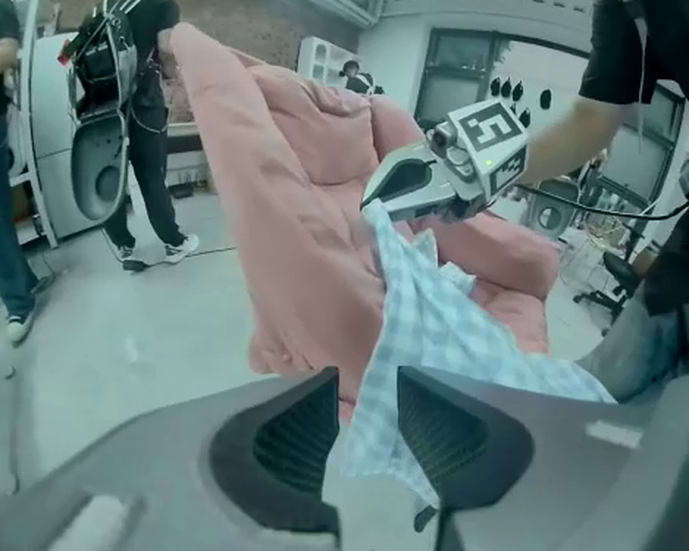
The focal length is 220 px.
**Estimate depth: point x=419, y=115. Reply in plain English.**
Relative to the camera, point x=419, y=115 sits at a depth of 111.4 in.

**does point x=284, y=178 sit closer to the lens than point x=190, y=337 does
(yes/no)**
Yes

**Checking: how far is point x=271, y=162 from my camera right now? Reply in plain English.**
Seen from the camera, point x=271, y=162 lies at a depth of 7.7 in.

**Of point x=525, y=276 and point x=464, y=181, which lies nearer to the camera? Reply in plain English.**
Checking point x=525, y=276 against point x=464, y=181, the one with less depth is point x=464, y=181.

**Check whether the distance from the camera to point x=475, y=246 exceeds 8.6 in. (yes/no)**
Yes

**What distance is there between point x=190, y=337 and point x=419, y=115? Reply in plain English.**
The distance separating point x=190, y=337 and point x=419, y=115 is roughly 150.5 in.

